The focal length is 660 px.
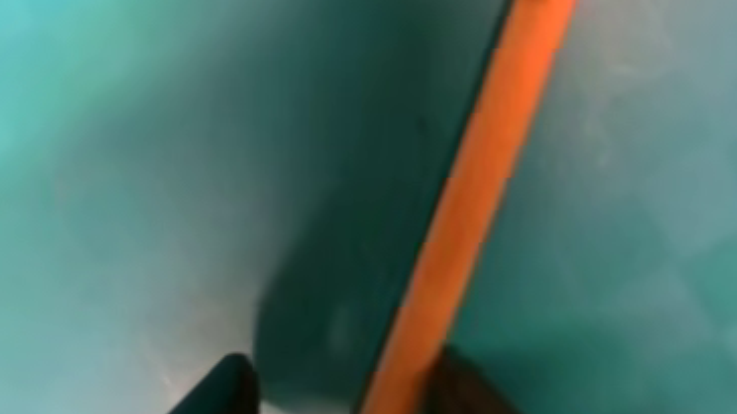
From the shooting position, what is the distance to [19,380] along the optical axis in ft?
0.353

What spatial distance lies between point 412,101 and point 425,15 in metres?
0.012

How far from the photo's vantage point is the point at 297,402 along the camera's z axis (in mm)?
104

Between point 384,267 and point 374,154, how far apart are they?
1.7 centimetres

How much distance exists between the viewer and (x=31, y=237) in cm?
10.2

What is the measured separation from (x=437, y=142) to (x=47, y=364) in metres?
0.072

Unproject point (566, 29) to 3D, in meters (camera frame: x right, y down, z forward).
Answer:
(0.027, -0.024, 0.088)

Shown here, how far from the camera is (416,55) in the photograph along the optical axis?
0.090m

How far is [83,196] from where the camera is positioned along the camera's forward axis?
99mm

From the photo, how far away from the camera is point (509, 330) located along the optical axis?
9.8 centimetres

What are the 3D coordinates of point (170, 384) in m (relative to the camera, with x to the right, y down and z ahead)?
(-0.031, 0.028, 0.105)

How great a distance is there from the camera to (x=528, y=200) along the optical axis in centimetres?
9.3

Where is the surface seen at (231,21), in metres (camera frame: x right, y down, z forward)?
(-0.020, -0.027, 0.091)

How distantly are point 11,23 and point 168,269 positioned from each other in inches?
1.74

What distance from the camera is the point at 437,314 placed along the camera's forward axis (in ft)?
0.320

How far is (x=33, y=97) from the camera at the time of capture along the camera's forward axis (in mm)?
96

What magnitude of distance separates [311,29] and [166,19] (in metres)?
0.021
